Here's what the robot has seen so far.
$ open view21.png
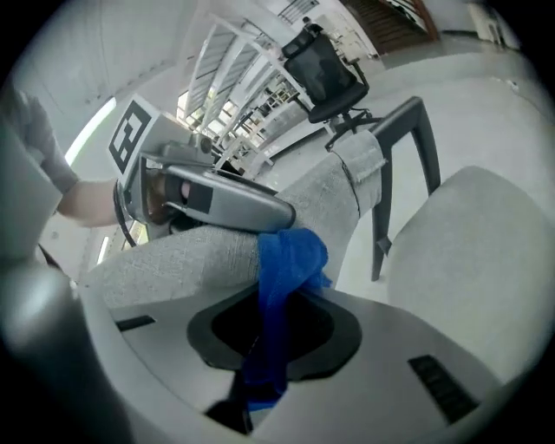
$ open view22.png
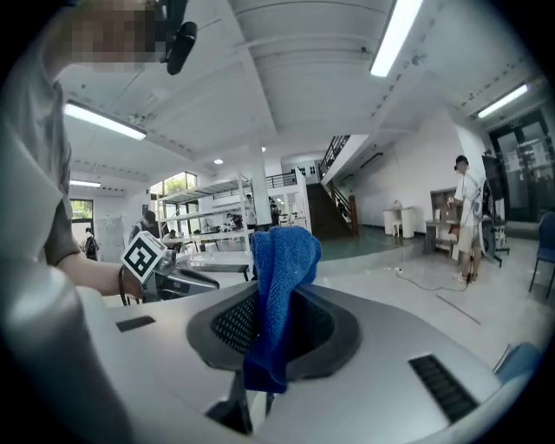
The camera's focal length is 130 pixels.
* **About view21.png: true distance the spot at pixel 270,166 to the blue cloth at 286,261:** 2487 mm.
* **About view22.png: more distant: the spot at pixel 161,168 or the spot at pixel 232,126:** The spot at pixel 161,168.
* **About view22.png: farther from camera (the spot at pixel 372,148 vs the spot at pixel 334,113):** The spot at pixel 372,148.
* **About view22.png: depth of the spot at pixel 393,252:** 2053 mm.
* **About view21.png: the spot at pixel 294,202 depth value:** 123 mm.
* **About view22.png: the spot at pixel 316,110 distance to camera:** 1837 mm.
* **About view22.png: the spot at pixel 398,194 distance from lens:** 3026 mm.
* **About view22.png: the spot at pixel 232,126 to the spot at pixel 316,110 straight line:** 1505 mm.
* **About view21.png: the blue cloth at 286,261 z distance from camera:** 74 mm.
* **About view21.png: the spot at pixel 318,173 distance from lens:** 129 mm.
